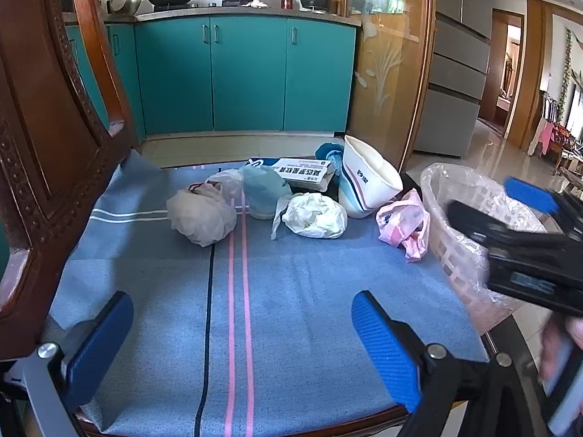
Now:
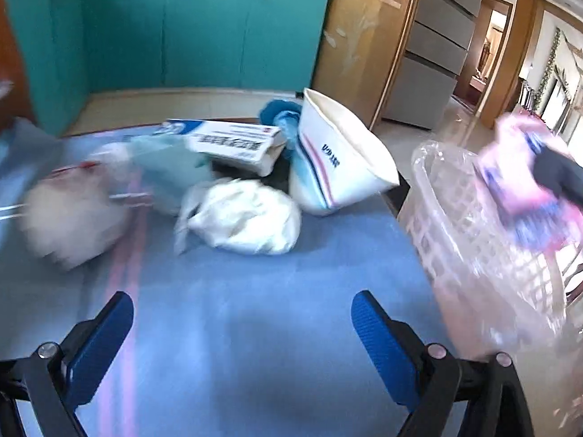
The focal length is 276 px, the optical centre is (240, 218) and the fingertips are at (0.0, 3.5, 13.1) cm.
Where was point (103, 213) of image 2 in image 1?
[226, 211]
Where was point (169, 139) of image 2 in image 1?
[265, 169]
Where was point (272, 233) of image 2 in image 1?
[331, 223]
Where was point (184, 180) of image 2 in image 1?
[276, 193]
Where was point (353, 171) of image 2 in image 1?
[376, 185]
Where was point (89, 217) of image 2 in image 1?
[218, 213]
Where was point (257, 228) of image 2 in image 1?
[322, 221]
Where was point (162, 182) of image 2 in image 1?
[259, 196]
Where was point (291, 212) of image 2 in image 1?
[341, 211]
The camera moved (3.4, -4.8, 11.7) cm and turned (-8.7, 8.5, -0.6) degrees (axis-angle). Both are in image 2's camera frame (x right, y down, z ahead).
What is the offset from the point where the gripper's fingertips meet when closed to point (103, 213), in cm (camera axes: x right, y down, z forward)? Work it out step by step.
Match in image 1: (226, 211)
Lens distortion: too large to triangulate
Estimated depth ≈ 17.0 cm
Right of the camera ≈ -9.3 cm
Down from the camera ≈ -0.3 cm
Offset = (right, down, depth) − fingertips = (-9.3, -0.3, 17.0) − (0.0, 3.5, 13.1) = (-9.3, -3.8, 3.9) cm
Would closing now pinch that exact spot? no
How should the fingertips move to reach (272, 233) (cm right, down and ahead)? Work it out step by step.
Match in image 1: (331, 223)
Lens distortion: small
Without the rotation = (331, 223) rotated by (8.7, -8.5, 0.6) degrees = (288, 182)
Shift in y = 182 − 233 = -51 px
Pixels from centre = 182 − 218 = -36 px
Depth = (focal length × move down − pixels from centre × move ahead) / shift = (276 × (-4.8) − (-36) × 11.7) / (-51) = (-1324.8 − (-421.2)) / (-51) = -903.6 / (-51) = 17.7 cm
Right of the camera = (x − centre x) × depth / focal length = (272 − 240) × 17.7 / 276 = 2.1 cm
Down from the camera = (y − centre y) × depth / focal length = (233 − 218) × 17.7 / 276 = 1.0 cm
Offset = (right, down, depth) − fingertips = (2.1, 1.0, 17.7) − (0.0, 3.5, 13.1) = (2.1, -2.5, 4.6) cm
Would closing now pinch that exact spot? no
